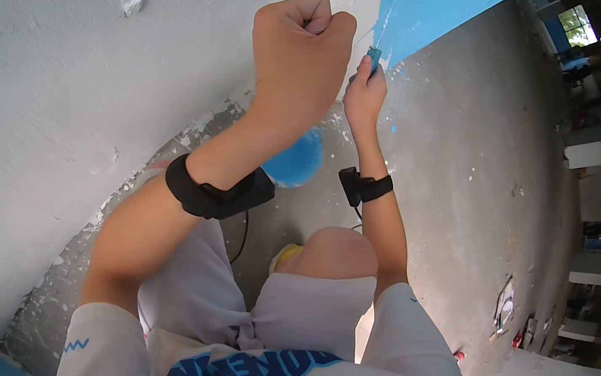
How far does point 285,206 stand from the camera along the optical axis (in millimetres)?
733

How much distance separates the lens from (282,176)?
23.79 inches

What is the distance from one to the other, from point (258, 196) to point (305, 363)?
0.215 meters

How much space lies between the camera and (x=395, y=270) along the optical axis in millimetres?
399

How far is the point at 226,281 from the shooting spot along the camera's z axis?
0.323 m

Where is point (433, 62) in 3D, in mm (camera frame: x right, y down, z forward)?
(678, -608, 1052)

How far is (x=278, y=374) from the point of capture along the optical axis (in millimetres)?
251

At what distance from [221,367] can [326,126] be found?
70.0cm

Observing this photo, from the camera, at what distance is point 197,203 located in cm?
19.3

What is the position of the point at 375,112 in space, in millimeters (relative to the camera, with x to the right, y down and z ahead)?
(123, -119, 390)

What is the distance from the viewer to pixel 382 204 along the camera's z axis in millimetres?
410

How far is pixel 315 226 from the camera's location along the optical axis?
75.6cm

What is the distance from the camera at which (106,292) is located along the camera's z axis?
19.3cm

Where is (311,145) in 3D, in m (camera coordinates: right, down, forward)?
(0.027, -0.103, 0.627)

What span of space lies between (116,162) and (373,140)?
1.484ft
